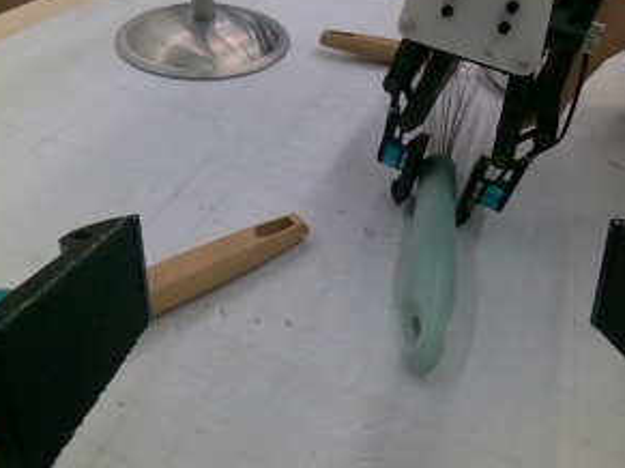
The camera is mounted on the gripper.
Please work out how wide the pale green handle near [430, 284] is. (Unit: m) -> 0.024 m
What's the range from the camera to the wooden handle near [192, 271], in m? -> 0.210 m
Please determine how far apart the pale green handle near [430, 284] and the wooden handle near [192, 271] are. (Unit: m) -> 0.109 m
